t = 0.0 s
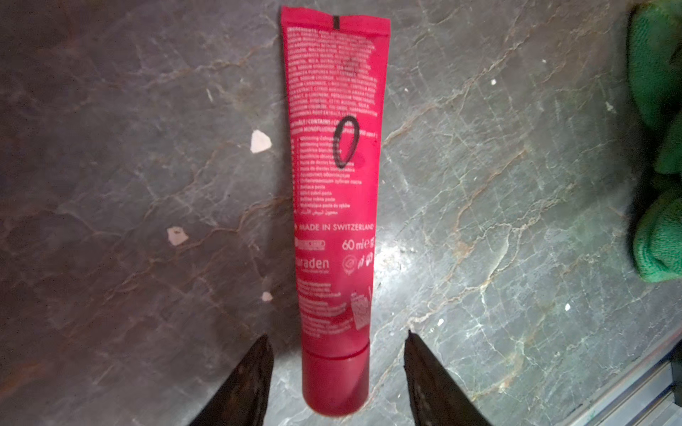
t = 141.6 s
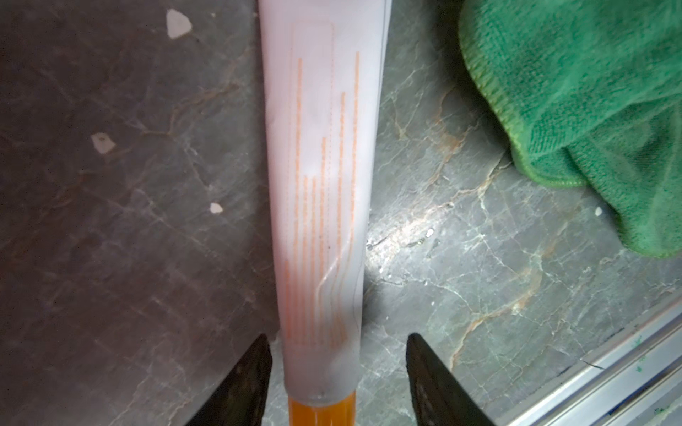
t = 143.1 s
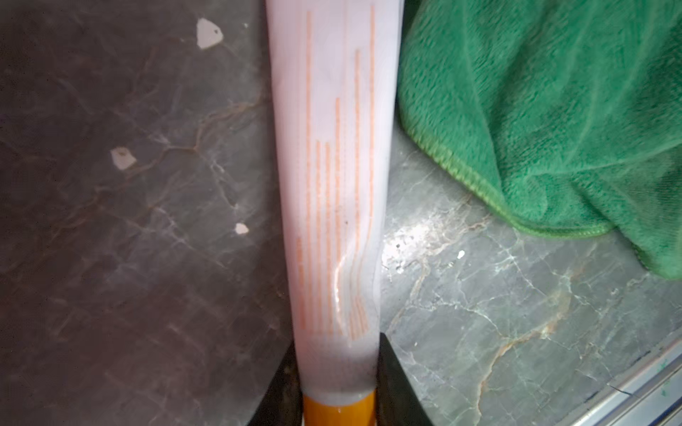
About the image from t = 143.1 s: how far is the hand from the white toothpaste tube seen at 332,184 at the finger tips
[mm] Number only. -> 62
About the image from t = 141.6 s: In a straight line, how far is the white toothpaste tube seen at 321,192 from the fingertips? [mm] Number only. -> 58
